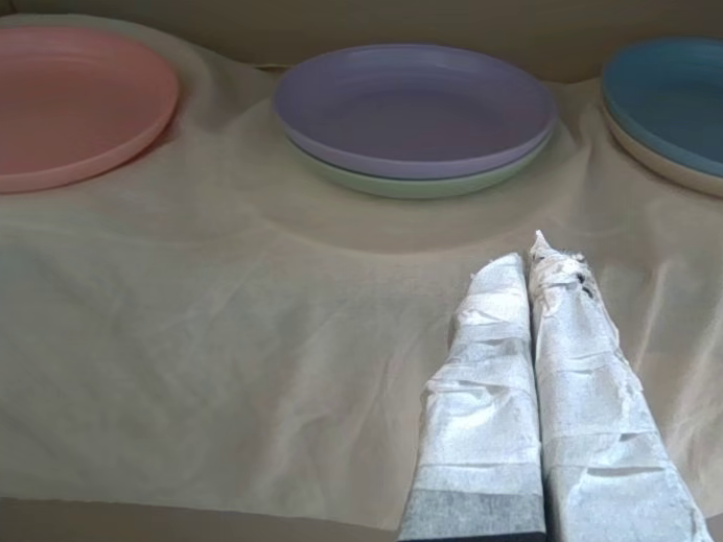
nearer the camera? the spot at (657, 13) or the spot at (666, 99)
The spot at (666, 99)
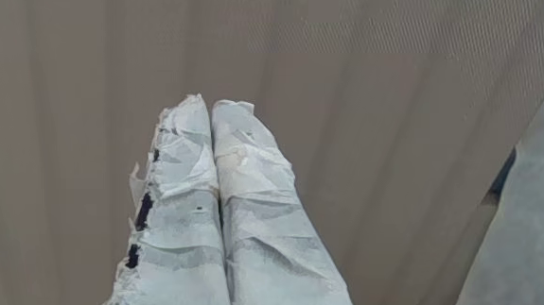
nearer the camera? the spot at (538, 270) or the spot at (468, 203)
The spot at (468, 203)
